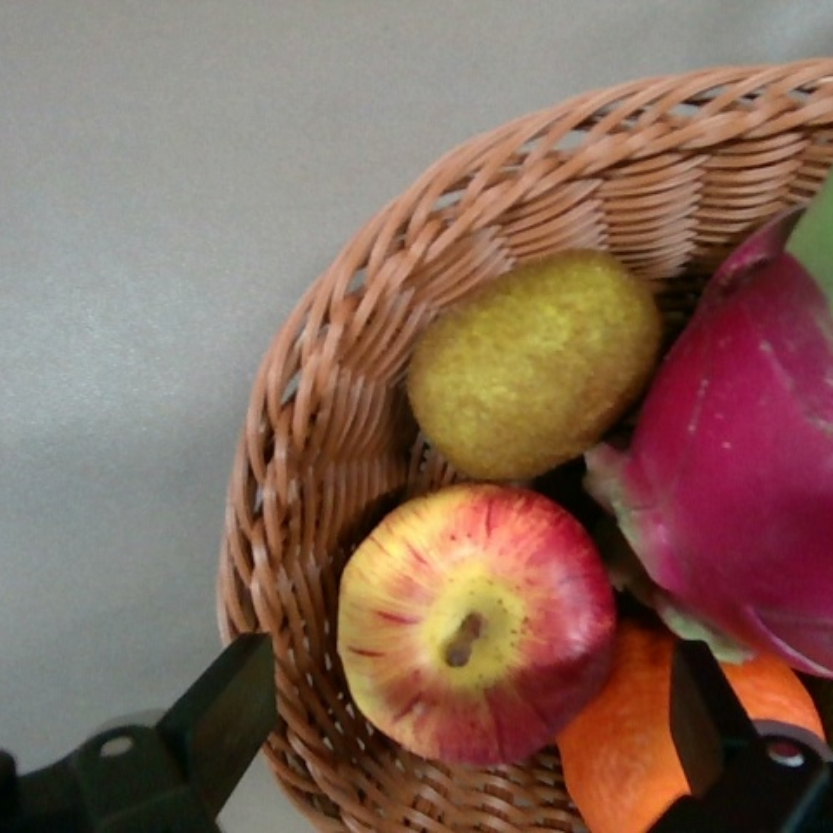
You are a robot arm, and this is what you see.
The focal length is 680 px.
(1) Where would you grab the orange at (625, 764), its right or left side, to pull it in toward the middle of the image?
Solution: left
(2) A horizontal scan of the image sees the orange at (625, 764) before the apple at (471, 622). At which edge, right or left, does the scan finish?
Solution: left
